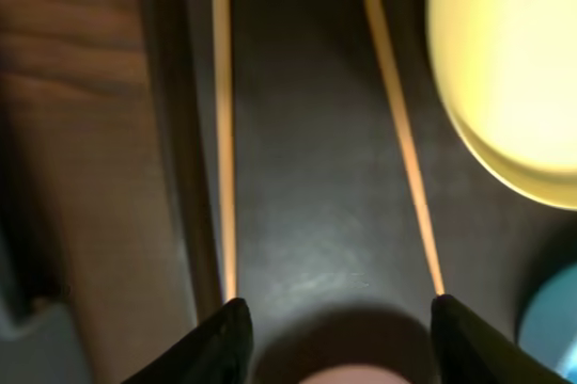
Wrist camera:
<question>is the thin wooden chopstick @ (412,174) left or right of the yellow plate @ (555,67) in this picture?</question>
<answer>left</answer>
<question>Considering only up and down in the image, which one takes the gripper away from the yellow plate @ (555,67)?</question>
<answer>down</answer>
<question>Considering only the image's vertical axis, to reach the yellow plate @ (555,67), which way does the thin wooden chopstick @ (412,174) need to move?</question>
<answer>up</answer>
